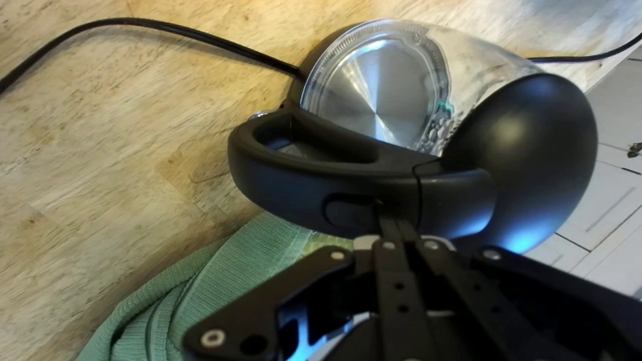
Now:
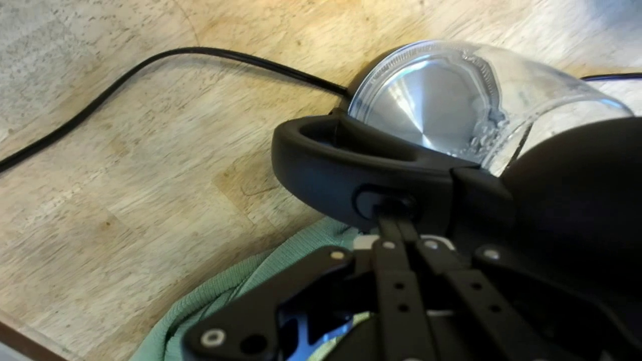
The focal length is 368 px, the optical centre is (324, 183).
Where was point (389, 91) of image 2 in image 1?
[343, 71]
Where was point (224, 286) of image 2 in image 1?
[176, 280]
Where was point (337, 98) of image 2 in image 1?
[288, 78]
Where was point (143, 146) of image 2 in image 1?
[70, 132]
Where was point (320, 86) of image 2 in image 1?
[270, 65]
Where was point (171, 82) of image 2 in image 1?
[102, 58]
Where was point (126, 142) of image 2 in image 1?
[49, 127]
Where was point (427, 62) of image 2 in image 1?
[380, 42]
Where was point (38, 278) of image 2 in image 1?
out of view
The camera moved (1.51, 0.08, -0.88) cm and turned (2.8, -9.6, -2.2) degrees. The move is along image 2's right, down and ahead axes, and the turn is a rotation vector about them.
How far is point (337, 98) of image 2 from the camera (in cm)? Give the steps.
Same point in image 1: (288, 78)
Lens distortion: small
With the camera's turn undone = (288, 78) rotated by (-2.8, 9.6, 2.2) degrees = (354, 97)
Shift in x = 354 − 337 = 17 px
Pixels from centre = 354 − 324 = 30 px
Depth = (focal length × move right − pixels from centre × move ahead) / shift = (368 × 1.51 − 30 × (-0.88)) / 17 = (555.68 − (-26.4)) / 17 = 582.08 / 17 = 34.2 cm
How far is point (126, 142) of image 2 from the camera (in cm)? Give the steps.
Same point in image 1: (49, 127)
Lens distortion: small
With the camera's turn undone = (49, 127) rotated by (-2.8, 9.6, 2.2) degrees = (138, 142)
Shift in x = 138 − 126 = 12 px
Pixels from centre = 138 − 324 = -186 px
Depth = (focal length × move right − pixels from centre × move ahead) / shift = (368 × 1.51 − (-186) × (-0.88)) / 12 = (555.68 − 163.68) / 12 = 392 / 12 = 32.7 cm
